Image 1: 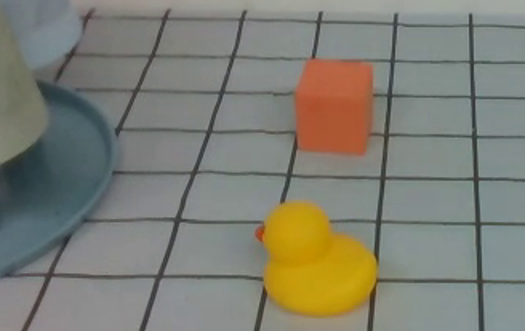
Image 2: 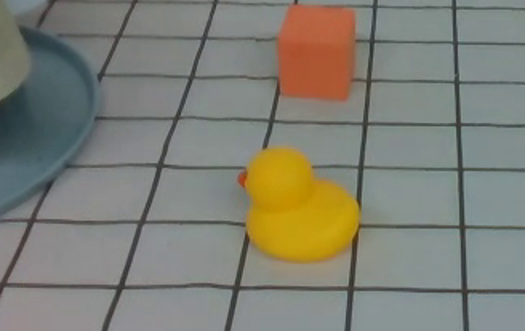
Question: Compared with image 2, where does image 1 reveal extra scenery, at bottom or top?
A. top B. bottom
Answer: A

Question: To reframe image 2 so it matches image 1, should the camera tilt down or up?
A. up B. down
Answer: A

